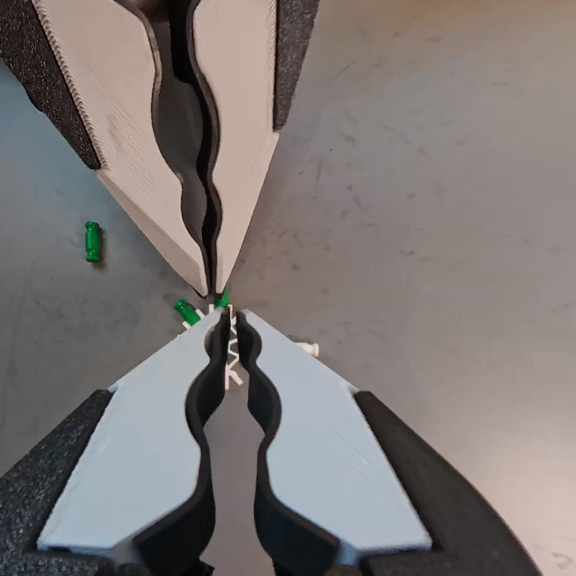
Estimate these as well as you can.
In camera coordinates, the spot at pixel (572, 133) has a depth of 204 mm.
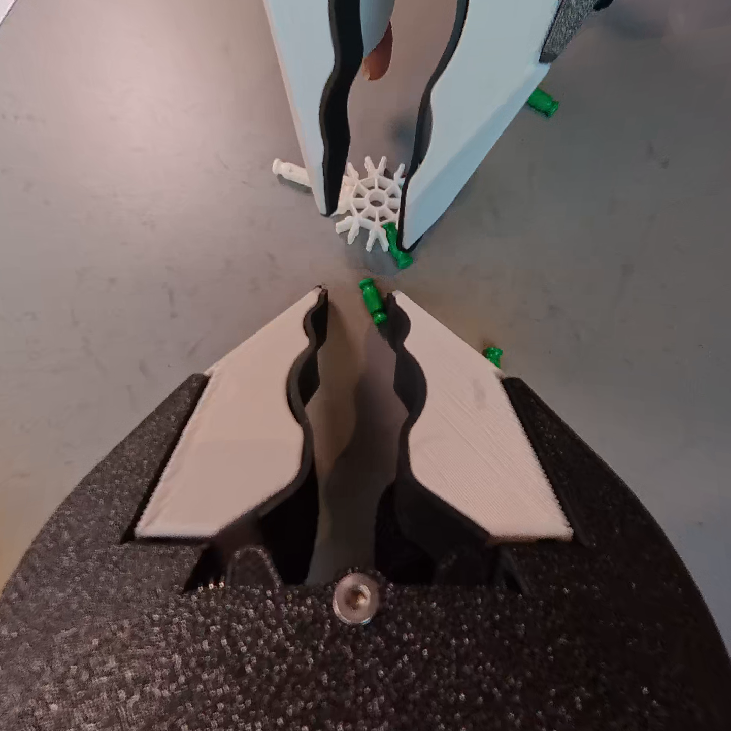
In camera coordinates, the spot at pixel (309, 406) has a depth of 148 mm.
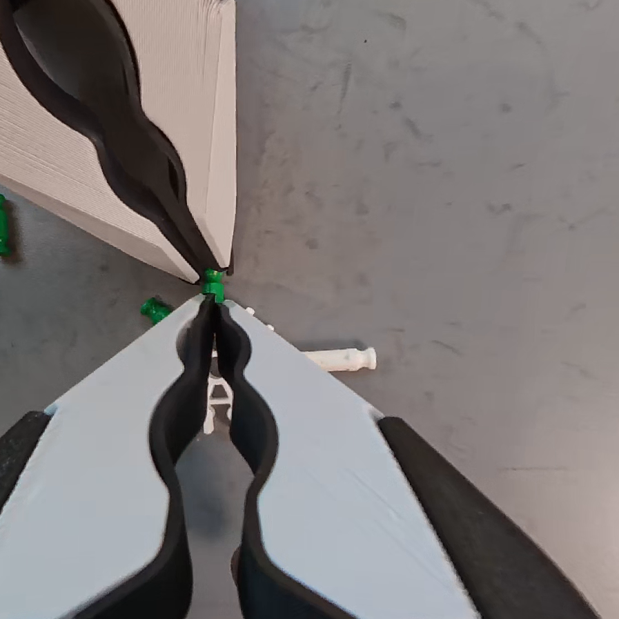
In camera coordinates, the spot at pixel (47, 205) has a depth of 121 mm.
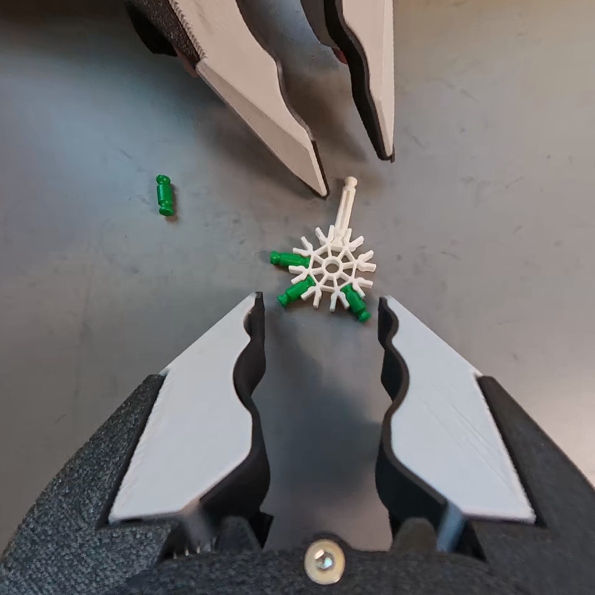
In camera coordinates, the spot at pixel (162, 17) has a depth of 123 mm.
